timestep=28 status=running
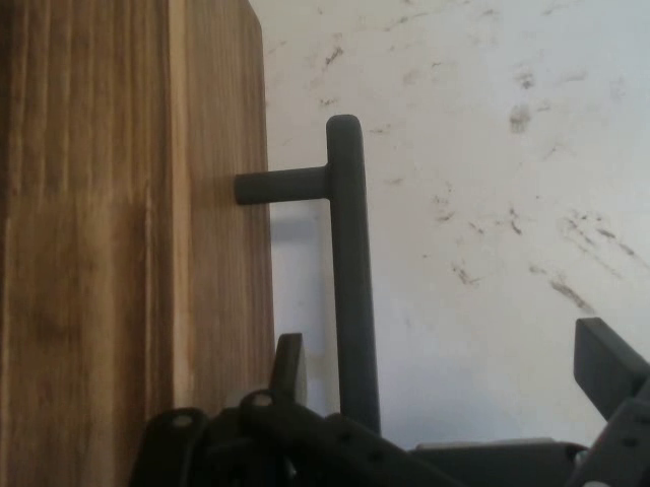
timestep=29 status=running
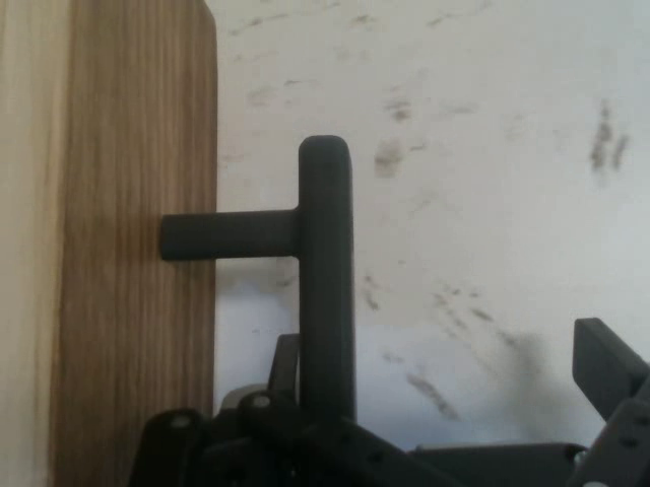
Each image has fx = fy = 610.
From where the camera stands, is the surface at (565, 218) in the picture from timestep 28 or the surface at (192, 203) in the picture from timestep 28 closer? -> surface at (192, 203) in the picture from timestep 28
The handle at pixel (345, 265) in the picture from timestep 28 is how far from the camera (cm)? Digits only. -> 24.4
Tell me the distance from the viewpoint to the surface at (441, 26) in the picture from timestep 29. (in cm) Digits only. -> 24.7
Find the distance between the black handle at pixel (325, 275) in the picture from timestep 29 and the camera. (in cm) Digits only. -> 15.8
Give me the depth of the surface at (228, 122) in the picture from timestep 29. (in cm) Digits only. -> 25.4
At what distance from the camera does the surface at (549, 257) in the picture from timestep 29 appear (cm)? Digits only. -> 22.9
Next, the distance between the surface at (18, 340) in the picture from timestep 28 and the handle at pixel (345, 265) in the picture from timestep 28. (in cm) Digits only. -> 11.7
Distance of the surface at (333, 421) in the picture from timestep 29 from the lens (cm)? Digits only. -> 11.3
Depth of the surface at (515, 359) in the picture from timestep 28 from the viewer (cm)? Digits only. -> 29.7
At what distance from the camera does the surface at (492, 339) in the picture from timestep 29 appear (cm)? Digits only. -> 22.7
